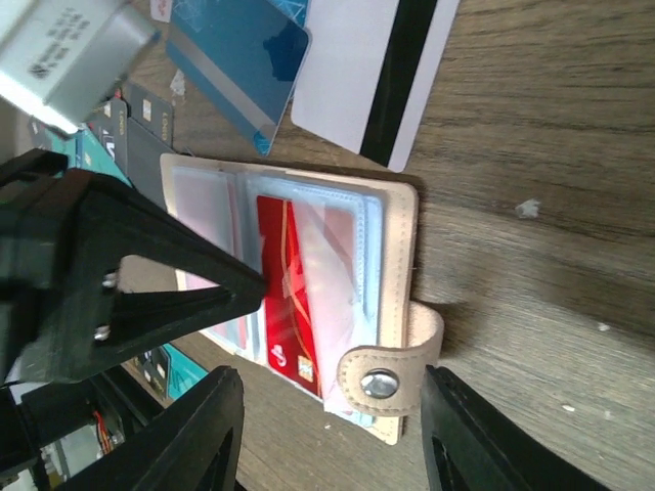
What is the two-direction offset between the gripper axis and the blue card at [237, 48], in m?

left 0.039, then up 0.076

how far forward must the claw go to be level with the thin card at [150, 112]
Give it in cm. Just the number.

16.4

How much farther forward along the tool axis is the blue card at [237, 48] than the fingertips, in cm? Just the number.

11.1

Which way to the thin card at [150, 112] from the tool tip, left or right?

left

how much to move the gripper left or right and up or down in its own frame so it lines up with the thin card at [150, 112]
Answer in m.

left 0.103, then up 0.045

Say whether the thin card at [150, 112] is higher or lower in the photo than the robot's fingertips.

higher

